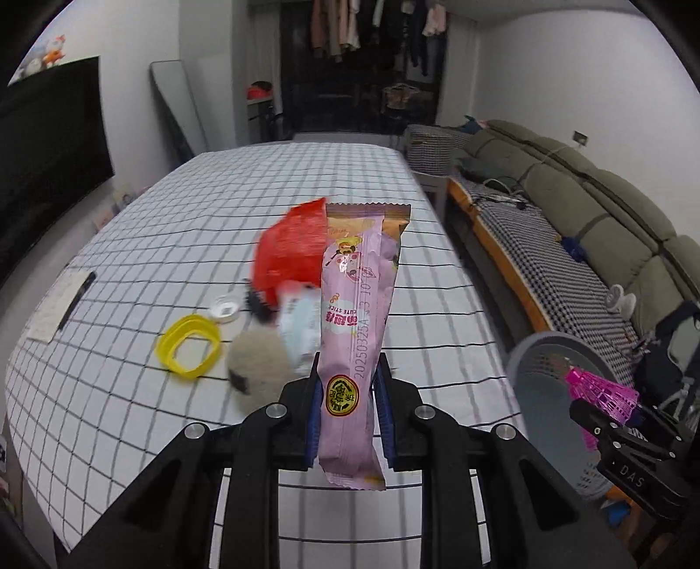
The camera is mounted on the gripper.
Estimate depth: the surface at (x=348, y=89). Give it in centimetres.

281.6 cm

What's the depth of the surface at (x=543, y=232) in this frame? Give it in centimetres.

113.8 cm

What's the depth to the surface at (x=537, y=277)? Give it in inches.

33.7 in

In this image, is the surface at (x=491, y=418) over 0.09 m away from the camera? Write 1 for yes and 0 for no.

1

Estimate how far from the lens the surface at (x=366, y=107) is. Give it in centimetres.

299.9 cm

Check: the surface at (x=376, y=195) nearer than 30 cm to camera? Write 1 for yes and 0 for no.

0

